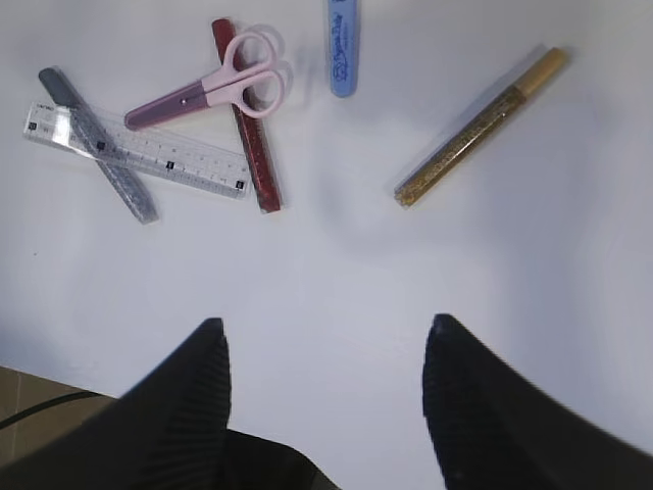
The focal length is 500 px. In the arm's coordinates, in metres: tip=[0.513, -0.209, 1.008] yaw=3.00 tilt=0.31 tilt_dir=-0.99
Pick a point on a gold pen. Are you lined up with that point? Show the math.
Gold pen: pixel (513, 97)
Where the gripper would land: (385, 200)
Gap right in the image ≈ 0.076 m
Gap up in the image ≈ 0.064 m
Image right, in the arm's axes = (cos(yaw), sin(yaw)) = (cos(3.00), sin(3.00)) = (-0.990, 0.141)
Image up, in the arm's axes = (-sin(yaw), cos(yaw)) = (-0.141, -0.990)
Move = gap right * image right + gap up * image up = 0.076 * (-0.990, 0.141) + 0.064 * (-0.141, -0.990) = (-0.084, -0.053) m
New position = tip + move = (0.513, -0.209) + (-0.084, -0.053) = (0.429, -0.262) m
Length of the move = sqrt((-0.084)^2 + (-0.053)^2) = 0.099 m
Lined up (within 0.02 m)? 0.099 >= 0.02, so no
